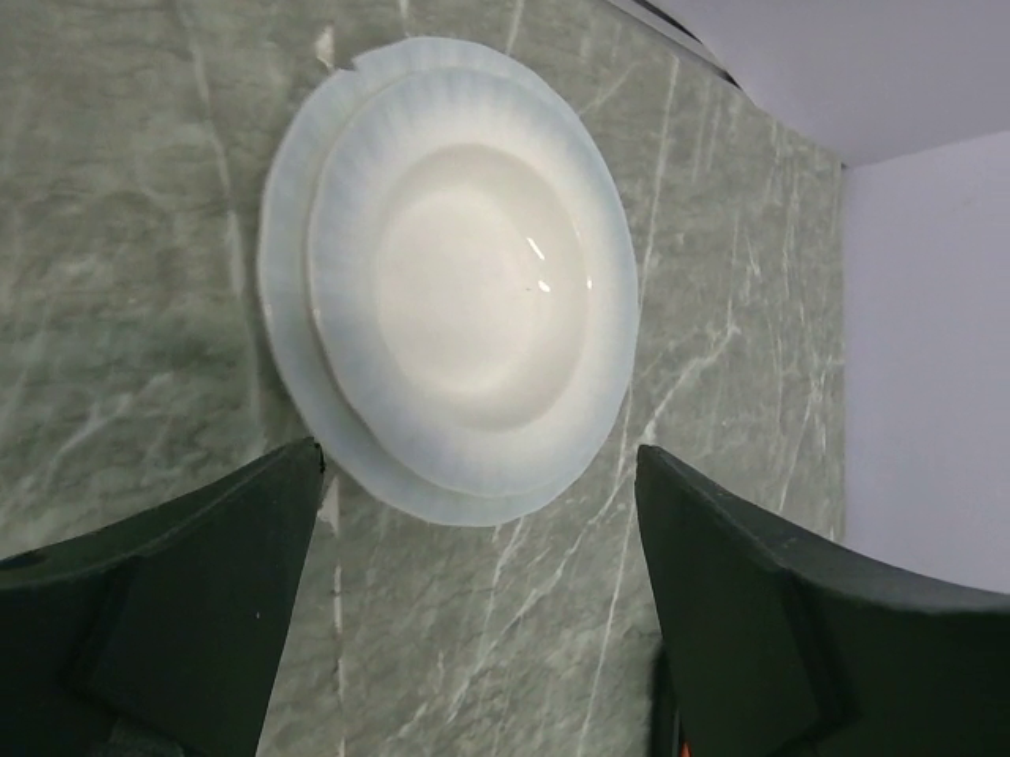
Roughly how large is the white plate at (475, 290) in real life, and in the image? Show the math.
Physical size ≈ 17.8 cm
Edge pixels: (431, 71), (515, 492)
Size in pixels = √((515 - 431)² + (492 - 71)²) = 429 px
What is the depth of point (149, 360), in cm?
21.7
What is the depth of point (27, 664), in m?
0.06
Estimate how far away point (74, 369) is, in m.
0.20
